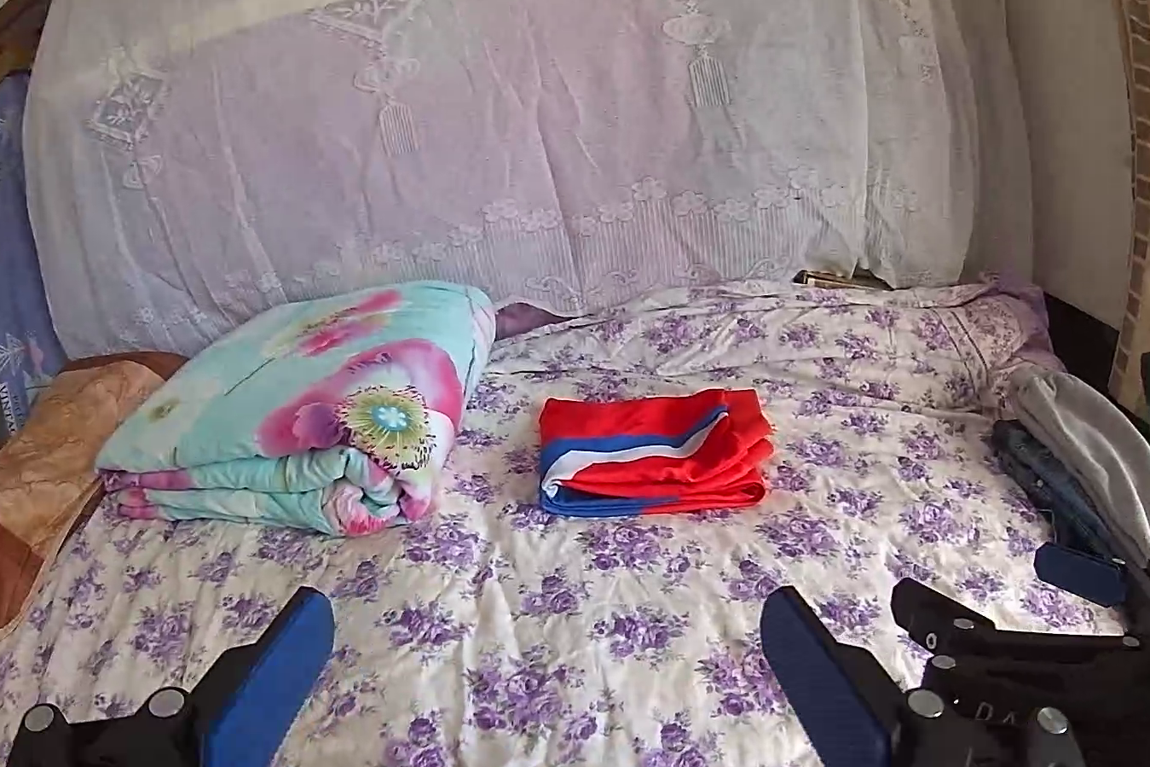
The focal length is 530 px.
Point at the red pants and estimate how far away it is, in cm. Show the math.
Pixel: (657, 456)
Endpoints: (537, 460), (773, 446)
Apparent span = √((773 − 537)² + (460 − 446)²) = 236 px
Physical span ≈ 23.0 cm
Distance = focal length × physical span ÷ apparent span = 530 × 23.0 ÷ 236 = 51.7 cm
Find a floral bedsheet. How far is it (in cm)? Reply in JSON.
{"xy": [551, 699], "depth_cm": 31.7}
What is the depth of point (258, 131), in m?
0.592
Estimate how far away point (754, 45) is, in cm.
53.3
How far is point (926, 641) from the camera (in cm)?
12.6
